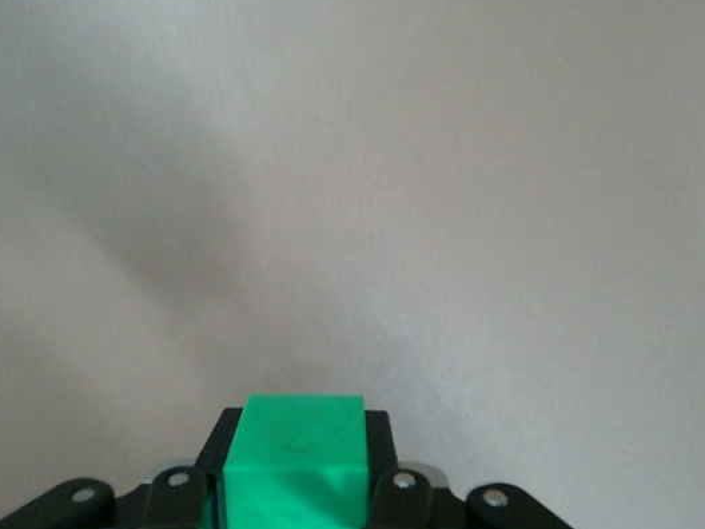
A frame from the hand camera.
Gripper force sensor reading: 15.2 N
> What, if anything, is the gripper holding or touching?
A green cube
> What distance is point (570,63) from the camera at in cm?
25.8 centimeters
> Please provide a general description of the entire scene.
A green cube is positioned between the black fingers of a gripper at the bottom edge of the view. The background is a plain, pale grey surface with soft shadows, and no other objects are visible on it.
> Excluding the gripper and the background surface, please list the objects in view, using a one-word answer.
Cube
> Which lies at a shorter distance from the camera: point (136,10) or the green cube located at (297,468)?
the green cube located at (297,468)
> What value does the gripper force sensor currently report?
The gripper force sensor reports 15.2 N.
